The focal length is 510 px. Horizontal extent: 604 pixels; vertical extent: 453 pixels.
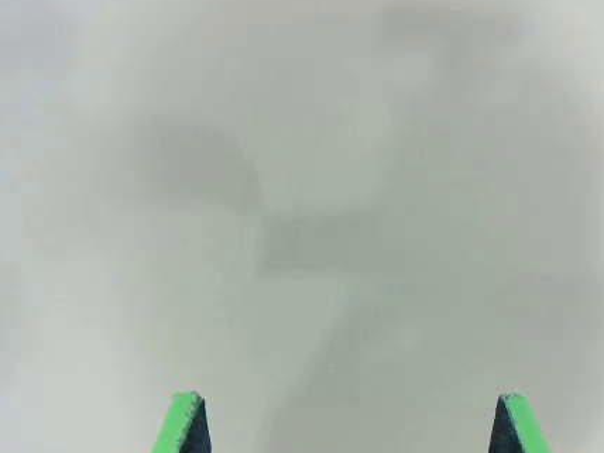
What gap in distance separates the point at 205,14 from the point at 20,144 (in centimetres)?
12.6

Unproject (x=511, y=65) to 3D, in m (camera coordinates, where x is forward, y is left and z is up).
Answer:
(0.277, -0.123, 0.099)

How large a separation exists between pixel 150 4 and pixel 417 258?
0.209 meters

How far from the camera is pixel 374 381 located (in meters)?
0.272

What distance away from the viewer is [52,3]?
0.852 feet

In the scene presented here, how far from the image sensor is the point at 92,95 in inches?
10.30

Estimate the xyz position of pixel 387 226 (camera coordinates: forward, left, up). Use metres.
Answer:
(0.272, -0.046, 0.000)

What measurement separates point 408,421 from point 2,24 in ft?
1.122

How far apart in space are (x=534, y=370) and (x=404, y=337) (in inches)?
3.50

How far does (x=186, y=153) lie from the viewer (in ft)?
0.869

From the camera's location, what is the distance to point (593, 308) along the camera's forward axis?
0.283 meters

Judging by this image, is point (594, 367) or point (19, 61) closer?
point (19, 61)

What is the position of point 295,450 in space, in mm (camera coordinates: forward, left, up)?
(269, 6, -126)

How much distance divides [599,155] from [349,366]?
0.204 meters

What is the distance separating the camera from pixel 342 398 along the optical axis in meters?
0.270

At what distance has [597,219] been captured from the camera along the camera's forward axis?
28.2 centimetres

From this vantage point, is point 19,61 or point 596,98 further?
point 596,98

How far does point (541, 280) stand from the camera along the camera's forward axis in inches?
11.00

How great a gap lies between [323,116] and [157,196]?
98mm

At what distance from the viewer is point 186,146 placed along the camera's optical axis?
0.869 ft

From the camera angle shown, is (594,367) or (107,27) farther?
(594,367)
